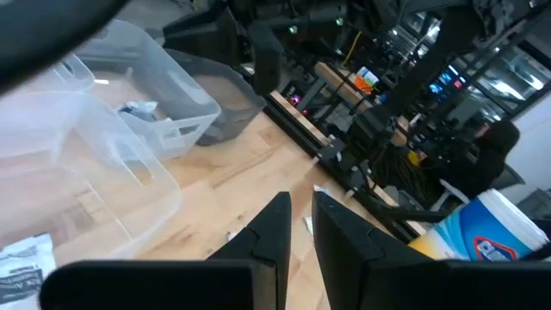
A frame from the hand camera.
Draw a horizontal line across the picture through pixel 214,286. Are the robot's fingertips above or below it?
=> above
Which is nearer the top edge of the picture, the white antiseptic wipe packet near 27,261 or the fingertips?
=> the fingertips
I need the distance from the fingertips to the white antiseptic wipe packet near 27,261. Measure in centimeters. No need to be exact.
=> 21 centimeters
